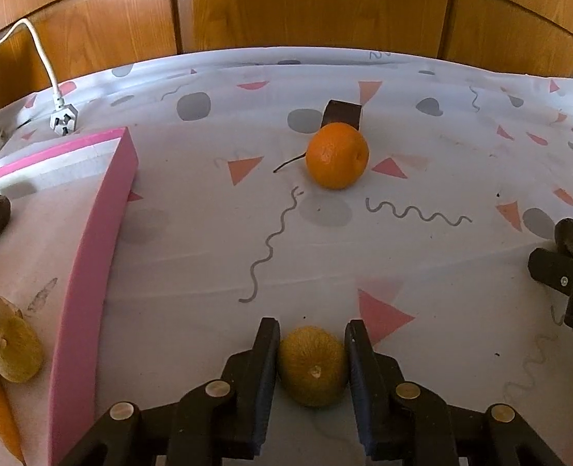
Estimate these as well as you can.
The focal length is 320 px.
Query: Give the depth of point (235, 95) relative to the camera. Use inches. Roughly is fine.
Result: 10
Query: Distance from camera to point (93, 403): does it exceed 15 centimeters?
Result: no
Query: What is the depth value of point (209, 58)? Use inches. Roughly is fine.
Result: 14
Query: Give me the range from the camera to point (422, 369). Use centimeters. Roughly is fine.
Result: 11
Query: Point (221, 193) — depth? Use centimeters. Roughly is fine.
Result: 19
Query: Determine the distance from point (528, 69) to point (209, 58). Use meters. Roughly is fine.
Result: 0.56
